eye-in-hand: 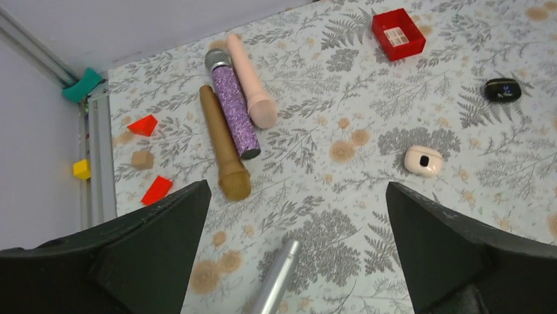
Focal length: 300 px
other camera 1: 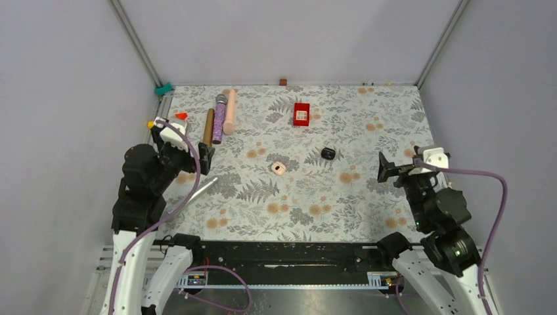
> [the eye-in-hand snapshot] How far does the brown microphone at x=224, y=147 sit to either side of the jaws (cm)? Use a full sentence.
To line the gripper up with the brown microphone at x=224, y=147, it needs to move 12.0cm left.
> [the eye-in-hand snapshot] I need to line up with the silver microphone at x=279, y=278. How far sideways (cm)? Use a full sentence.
With respect to the gripper tips, the lateral displacement of the silver microphone at x=279, y=278 is 2.6cm left.
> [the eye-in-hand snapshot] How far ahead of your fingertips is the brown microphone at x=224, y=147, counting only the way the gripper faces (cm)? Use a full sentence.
Along the gripper's pointing direction, the brown microphone at x=224, y=147 lies ahead of the fingertips by 23.4cm.
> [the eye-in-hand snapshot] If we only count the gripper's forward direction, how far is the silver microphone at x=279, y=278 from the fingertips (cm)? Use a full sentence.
Projected onto the approach axis, the distance from the fingertips to the silver microphone at x=279, y=278 comes to 4.4cm.
